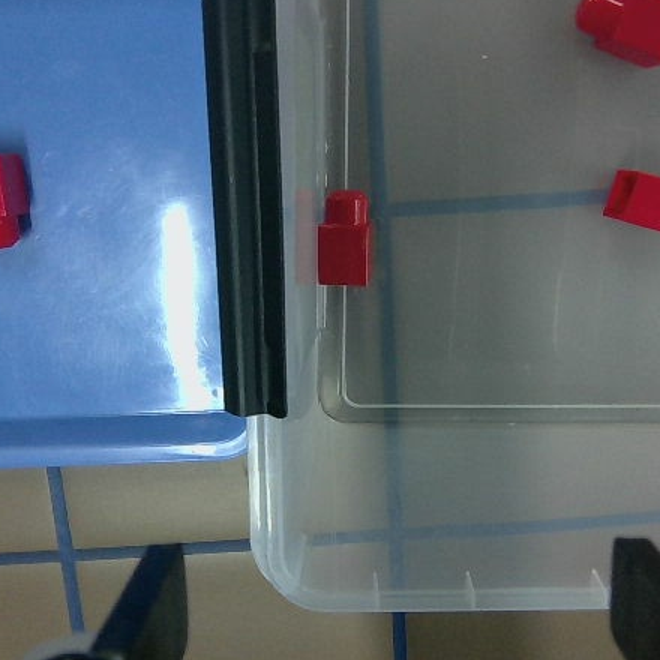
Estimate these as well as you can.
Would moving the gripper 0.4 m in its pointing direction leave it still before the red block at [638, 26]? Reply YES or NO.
NO

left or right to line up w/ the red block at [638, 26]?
right

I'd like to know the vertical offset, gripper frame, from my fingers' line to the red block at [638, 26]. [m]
0.193 m up

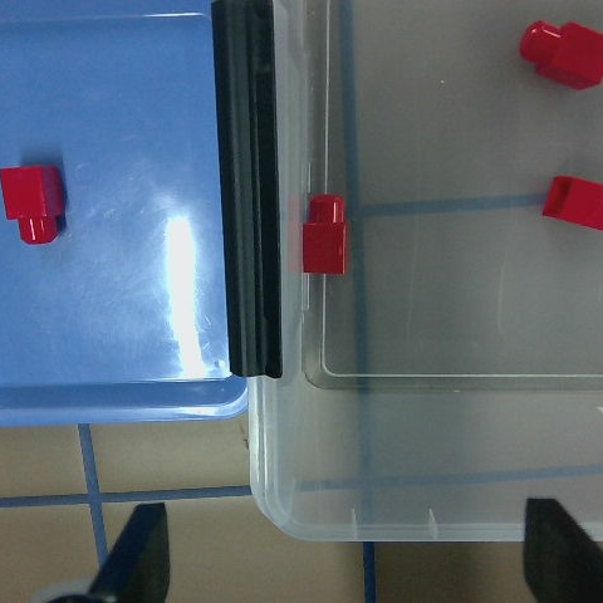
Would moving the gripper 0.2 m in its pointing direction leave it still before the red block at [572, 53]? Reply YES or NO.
YES

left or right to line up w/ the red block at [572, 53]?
right

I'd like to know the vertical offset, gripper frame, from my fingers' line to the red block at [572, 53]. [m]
0.204 m up

